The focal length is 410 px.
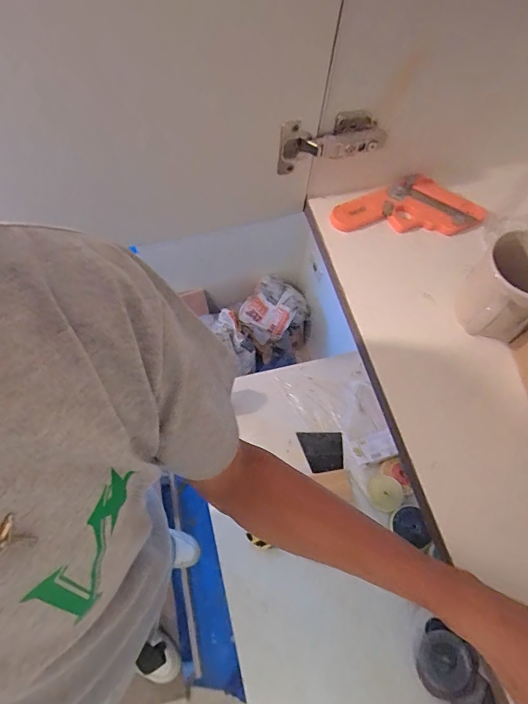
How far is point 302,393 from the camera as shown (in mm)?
1066

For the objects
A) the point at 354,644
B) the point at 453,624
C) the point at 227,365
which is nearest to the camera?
the point at 453,624

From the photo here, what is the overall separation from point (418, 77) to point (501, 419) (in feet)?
1.284

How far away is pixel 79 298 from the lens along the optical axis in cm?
20.6

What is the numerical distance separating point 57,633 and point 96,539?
0.050 metres

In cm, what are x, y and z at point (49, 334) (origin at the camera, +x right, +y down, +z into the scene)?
(-9.9, -0.8, 18.9)

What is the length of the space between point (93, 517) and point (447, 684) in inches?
36.06

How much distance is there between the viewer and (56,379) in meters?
0.188

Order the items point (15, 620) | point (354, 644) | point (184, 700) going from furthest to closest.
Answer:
point (184, 700)
point (354, 644)
point (15, 620)

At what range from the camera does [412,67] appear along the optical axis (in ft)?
1.489

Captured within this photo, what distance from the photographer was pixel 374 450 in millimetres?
975

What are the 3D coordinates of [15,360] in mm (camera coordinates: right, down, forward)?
(-105, 3, 173)

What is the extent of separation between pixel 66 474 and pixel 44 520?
2.1 cm

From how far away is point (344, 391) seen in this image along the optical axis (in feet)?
3.496

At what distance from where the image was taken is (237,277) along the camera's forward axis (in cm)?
199.5

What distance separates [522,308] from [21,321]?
1.313ft

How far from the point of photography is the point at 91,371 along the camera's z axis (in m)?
0.201

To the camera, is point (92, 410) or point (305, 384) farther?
point (305, 384)

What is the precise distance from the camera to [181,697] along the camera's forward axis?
1.168 m

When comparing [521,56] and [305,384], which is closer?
[521,56]

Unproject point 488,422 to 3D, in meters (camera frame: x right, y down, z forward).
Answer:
(0.218, 0.069, 0.398)

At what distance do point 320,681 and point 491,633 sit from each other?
2.363 feet

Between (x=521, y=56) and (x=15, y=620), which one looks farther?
(x=521, y=56)
